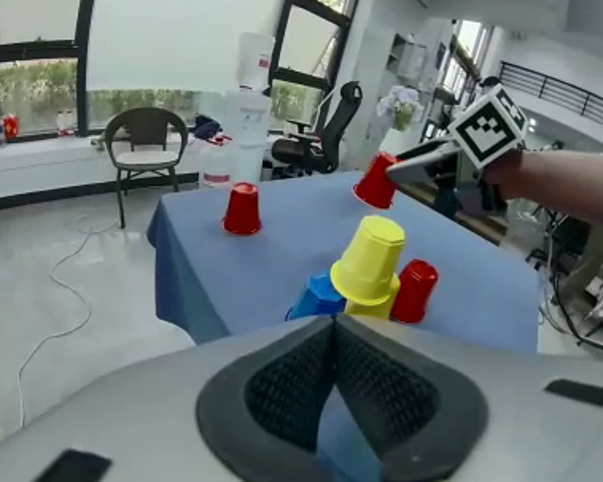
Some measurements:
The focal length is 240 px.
**Question:** Looking at this photo, what's the depth of the spot at x=140, y=132 (feet)?
**Answer:** ~4.8 feet

**Question:** Looking at this photo, what's the depth of the spot at x=140, y=217 (feet)?
**Answer:** ~5.1 feet

**Question:** Looking at this photo, what's the depth of the spot at x=317, y=21 (feet)?
**Answer:** ~6.7 feet

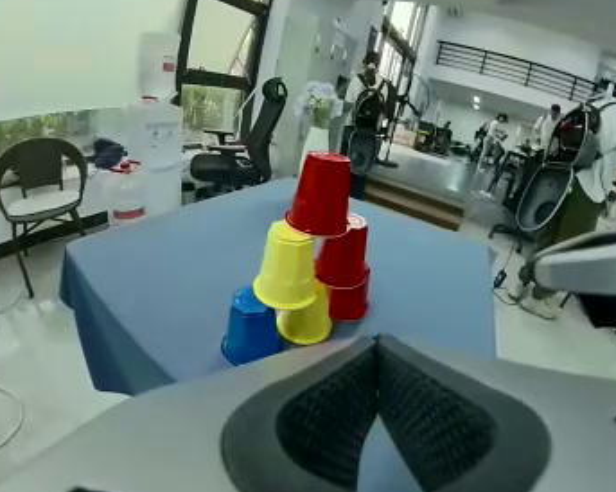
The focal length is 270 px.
**Question:** Looking at this photo, what's the depth of the spot at x=390, y=45 (feet)?
**Answer:** ~13.8 feet

**Question:** Looking at this photo, what's the depth of the spot at x=449, y=212 (feet)?
**Answer:** ~9.5 feet

**Question:** Looking at this photo, what's the depth of the spot at x=518, y=297 (feet)?
**Answer:** ~5.5 feet

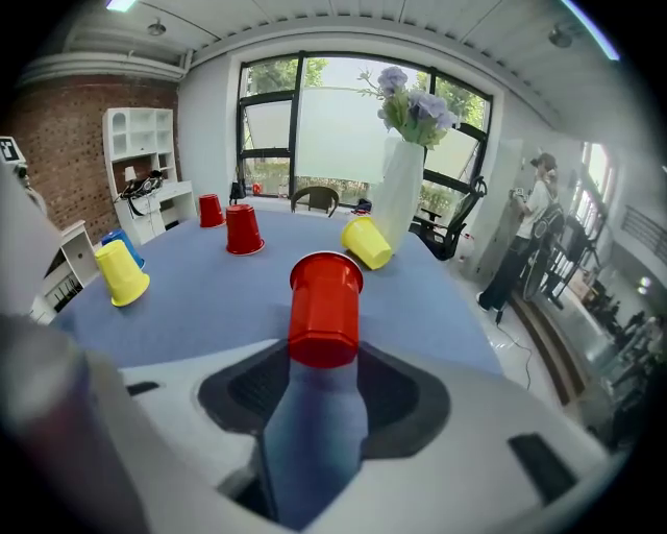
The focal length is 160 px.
**Question:** Looking at this photo, what's the depth of the spot at x=195, y=218 (feet)?
**Answer:** ~1.3 feet

**Question:** Looking at this photo, what's the depth of the spot at x=198, y=176 (feet)?
**Answer:** ~6.4 feet

**Question:** Looking at this photo, what's the depth of the spot at x=406, y=299 (feet)?
**Answer:** ~0.7 feet

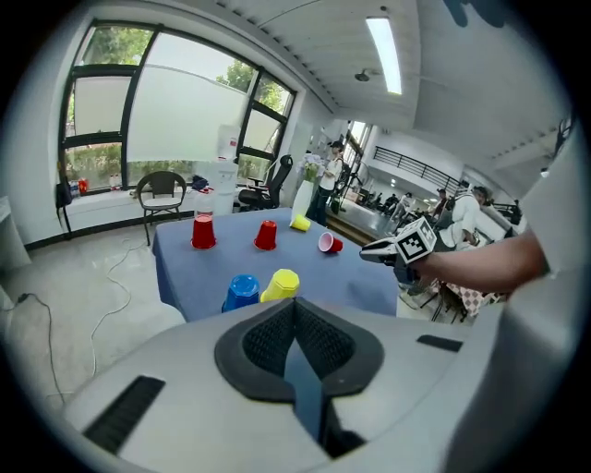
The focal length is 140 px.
**Question:** Looking at this photo, what's the depth of the spot at x=225, y=179 (feet)?
**Answer:** ~5.5 feet

**Question:** Looking at this photo, what's the depth of the spot at x=343, y=120 (feet)?
**Answer:** ~11.3 feet

**Question:** Looking at this photo, what's the depth of the spot at x=356, y=222 (feet)?
**Answer:** ~10.7 feet

